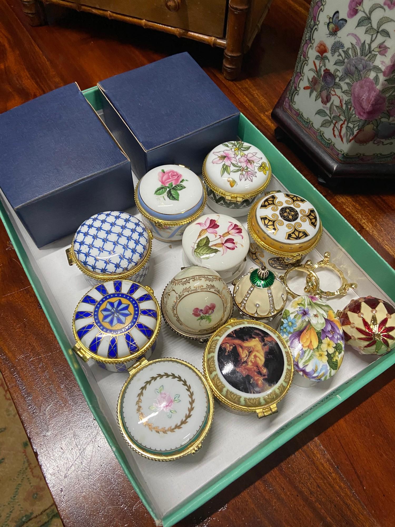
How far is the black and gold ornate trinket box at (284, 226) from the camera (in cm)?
29.6
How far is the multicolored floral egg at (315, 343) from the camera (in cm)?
26.1
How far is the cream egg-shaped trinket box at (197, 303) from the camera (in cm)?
26.0
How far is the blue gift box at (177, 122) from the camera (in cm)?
33.7
